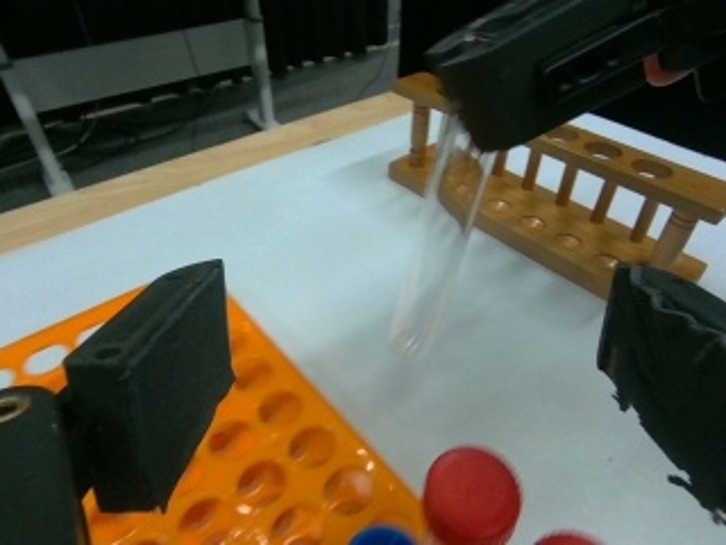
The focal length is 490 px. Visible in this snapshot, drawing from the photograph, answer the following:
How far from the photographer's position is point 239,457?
0.188 meters

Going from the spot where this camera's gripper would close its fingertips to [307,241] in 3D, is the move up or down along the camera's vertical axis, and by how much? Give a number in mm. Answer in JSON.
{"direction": "up", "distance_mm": 30}

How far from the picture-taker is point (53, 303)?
0.318 metres

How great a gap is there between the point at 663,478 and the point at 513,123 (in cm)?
20.6

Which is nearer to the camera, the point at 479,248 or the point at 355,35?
the point at 479,248

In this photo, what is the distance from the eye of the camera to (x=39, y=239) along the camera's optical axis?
1.316 ft

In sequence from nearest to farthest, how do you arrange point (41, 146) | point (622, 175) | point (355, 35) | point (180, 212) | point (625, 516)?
point (625, 516)
point (622, 175)
point (180, 212)
point (41, 146)
point (355, 35)

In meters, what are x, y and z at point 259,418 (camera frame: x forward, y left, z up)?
(0.199, 0.042, -0.059)

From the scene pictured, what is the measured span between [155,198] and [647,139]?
1.588 feet

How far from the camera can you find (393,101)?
615 millimetres

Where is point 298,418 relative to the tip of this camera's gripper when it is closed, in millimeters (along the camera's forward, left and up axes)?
(85, 37, -51)

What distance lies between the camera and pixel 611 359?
9.5 centimetres

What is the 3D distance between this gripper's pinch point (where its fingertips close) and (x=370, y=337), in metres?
0.185

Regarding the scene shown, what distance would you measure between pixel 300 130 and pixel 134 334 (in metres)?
0.514

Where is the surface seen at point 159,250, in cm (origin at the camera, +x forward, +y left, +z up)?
(35.9, 14.7, 1.6)

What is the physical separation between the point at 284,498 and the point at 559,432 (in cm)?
14.6

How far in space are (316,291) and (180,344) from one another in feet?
0.826

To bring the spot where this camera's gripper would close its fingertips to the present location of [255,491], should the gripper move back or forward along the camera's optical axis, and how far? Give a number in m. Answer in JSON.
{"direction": "forward", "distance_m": 0.066}

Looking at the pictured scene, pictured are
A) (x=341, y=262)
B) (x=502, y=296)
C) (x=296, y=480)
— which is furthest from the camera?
(x=341, y=262)

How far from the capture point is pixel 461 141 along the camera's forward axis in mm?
118

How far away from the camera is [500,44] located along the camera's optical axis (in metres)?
0.103

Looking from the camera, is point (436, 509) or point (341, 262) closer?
point (436, 509)

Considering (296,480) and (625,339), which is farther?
(296,480)

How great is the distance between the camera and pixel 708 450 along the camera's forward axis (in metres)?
0.071

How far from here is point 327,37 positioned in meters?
2.400

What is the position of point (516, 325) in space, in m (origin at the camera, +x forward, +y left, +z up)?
(0.301, -0.094, -0.033)

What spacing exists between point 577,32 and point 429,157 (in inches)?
13.06
